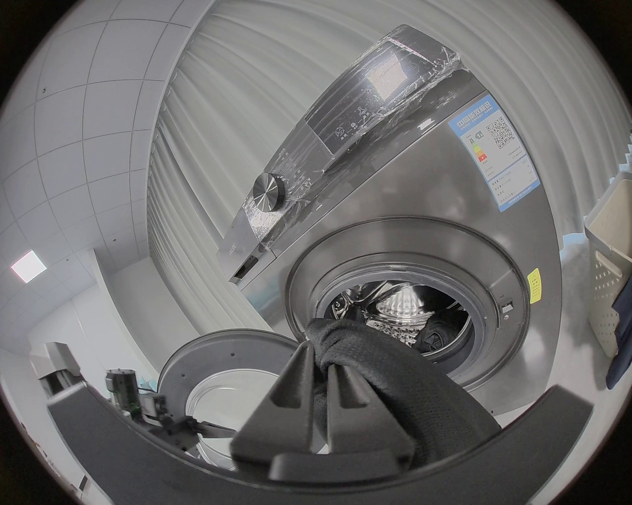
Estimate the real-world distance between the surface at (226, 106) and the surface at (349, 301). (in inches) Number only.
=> 51.4
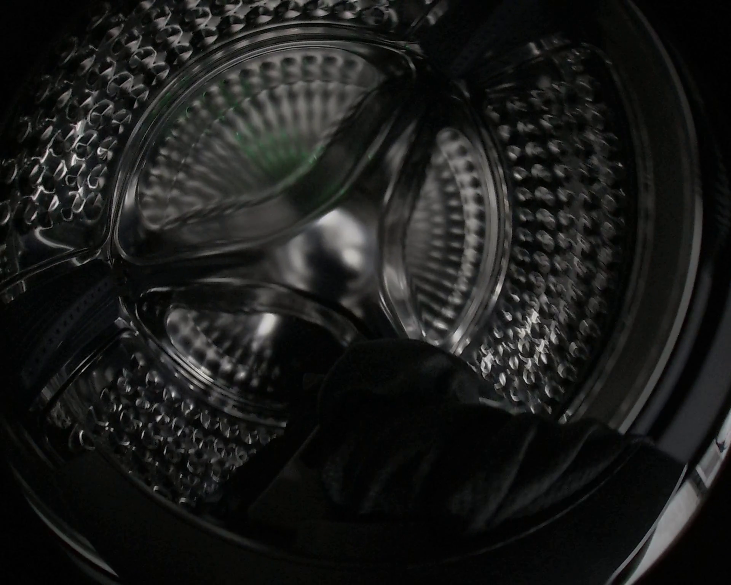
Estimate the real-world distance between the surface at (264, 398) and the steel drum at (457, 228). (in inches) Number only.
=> 13.5
